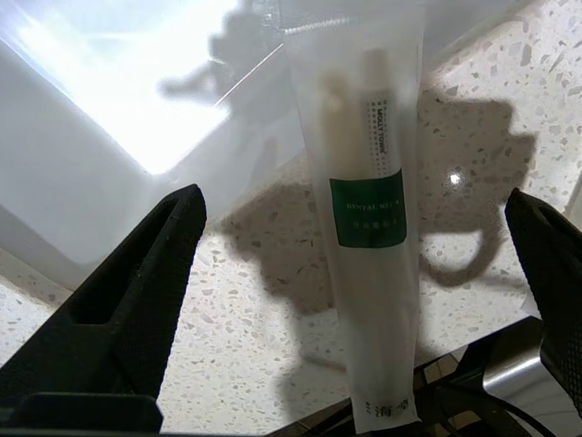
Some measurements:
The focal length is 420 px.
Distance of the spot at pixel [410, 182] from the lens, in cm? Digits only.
14.2
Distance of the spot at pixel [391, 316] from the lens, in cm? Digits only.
17.1
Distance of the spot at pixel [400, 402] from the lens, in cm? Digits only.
20.1
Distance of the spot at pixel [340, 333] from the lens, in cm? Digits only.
19.8
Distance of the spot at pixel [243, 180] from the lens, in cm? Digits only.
15.6
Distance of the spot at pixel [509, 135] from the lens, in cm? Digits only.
13.8
